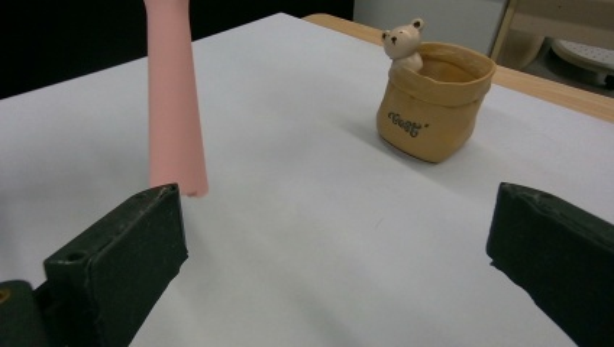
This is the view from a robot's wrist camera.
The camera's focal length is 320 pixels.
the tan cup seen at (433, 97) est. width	0.07 metres.
